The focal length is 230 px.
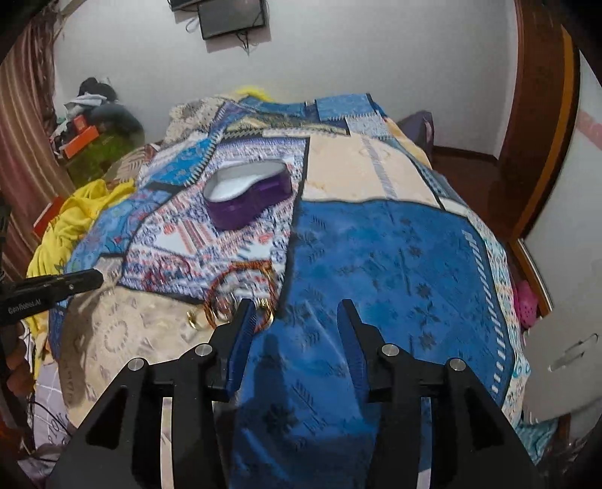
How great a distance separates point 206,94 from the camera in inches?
49.39

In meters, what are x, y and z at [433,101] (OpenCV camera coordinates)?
(1.013, -1.063, 1.200)

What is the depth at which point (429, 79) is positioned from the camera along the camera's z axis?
3.536ft

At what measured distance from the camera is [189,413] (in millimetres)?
47

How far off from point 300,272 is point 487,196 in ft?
5.801

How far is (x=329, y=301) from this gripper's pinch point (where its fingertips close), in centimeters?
4.0

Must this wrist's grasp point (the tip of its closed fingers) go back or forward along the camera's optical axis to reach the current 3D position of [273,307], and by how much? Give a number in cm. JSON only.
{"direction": "forward", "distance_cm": 3.5}

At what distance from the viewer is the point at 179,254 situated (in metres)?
0.202

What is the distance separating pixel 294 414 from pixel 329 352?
0.046 metres

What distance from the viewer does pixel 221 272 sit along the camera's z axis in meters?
0.184

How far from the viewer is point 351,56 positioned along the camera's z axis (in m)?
1.052

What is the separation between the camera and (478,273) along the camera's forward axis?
0.535ft

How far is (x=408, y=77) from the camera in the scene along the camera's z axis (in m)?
1.101

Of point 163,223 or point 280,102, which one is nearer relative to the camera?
point 163,223

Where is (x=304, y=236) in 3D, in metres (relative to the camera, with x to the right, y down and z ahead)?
(0.010, -0.011, 0.211)

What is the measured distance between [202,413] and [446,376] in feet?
0.252

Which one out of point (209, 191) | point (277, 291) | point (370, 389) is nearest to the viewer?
point (370, 389)

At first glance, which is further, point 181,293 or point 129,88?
point 129,88

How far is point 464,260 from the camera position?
169 mm

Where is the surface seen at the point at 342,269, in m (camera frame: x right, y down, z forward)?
(0.037, 0.016, 0.176)

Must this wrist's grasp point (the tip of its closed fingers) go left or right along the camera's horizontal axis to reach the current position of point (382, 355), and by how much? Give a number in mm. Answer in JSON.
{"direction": "right", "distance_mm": 30}

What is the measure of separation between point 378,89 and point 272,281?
5.270 feet

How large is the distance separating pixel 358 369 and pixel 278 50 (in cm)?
160.1

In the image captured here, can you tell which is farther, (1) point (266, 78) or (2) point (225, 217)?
(1) point (266, 78)

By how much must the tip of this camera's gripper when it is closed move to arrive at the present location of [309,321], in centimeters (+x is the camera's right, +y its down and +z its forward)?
(1.0, 1.3, 2.5)

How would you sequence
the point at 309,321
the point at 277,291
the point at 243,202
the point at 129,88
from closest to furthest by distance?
1. the point at 309,321
2. the point at 277,291
3. the point at 243,202
4. the point at 129,88

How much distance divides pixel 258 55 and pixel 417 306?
5.194 feet
